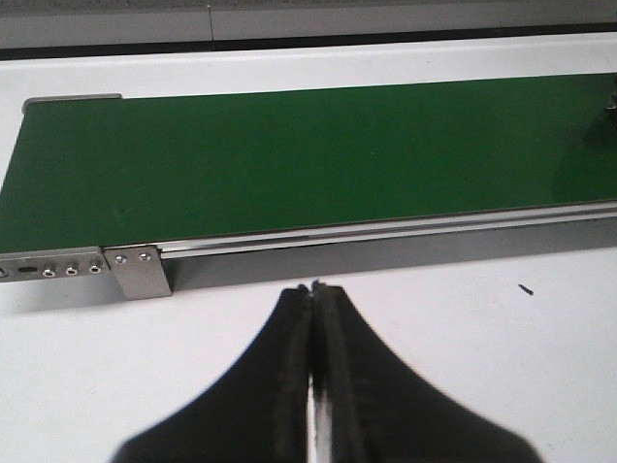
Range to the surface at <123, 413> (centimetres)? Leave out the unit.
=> 32.7
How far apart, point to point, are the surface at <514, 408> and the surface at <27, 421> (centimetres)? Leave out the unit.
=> 33.1
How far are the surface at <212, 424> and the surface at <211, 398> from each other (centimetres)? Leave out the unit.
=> 0.7
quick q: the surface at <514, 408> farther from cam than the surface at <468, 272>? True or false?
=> False.
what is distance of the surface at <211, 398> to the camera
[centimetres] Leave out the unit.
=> 7.2
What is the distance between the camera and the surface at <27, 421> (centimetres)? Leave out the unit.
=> 32.0
